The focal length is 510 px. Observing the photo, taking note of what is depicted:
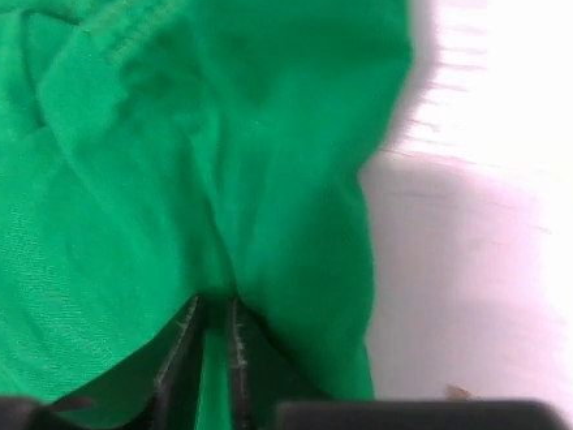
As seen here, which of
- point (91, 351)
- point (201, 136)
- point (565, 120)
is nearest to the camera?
point (565, 120)

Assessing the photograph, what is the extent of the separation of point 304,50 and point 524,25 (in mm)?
43

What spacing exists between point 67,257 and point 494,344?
0.419ft

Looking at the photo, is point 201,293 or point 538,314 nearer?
point 538,314

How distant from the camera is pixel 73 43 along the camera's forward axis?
0.465ft

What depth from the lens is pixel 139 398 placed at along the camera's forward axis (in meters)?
0.07

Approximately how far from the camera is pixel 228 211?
0.437 ft

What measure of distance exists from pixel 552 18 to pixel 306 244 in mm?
67

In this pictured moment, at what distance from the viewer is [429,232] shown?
0.12 meters

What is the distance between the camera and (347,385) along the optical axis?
0.13 m

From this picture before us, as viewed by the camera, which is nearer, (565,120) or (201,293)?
(565,120)

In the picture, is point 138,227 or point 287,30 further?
point 138,227

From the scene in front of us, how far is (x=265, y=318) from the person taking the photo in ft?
0.44

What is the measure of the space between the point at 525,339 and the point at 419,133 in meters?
0.05

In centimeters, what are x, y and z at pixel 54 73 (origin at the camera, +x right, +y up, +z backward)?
(-6.8, 4.1, -14.6)

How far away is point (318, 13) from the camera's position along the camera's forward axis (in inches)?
4.47

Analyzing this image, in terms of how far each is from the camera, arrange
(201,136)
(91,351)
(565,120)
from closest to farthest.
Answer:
1. (565,120)
2. (201,136)
3. (91,351)

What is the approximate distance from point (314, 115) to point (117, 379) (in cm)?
7.2

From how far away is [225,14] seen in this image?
4.71 inches

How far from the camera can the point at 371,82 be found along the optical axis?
0.12m

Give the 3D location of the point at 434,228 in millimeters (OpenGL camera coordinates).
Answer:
(33, -3, -118)

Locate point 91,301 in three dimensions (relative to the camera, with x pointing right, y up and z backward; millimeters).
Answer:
(-64, -28, -161)

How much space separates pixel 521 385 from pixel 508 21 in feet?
0.25
